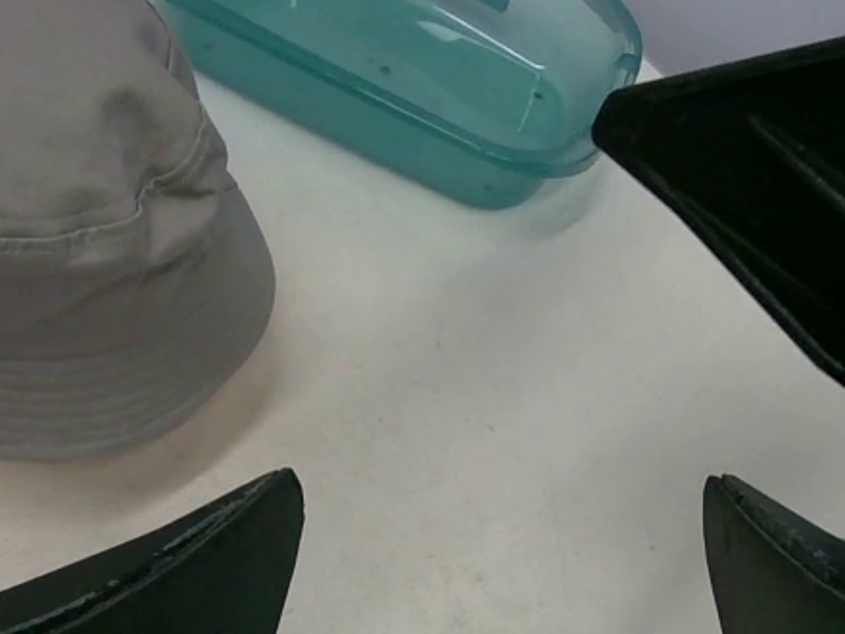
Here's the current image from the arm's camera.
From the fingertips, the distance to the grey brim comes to 25.8 cm.
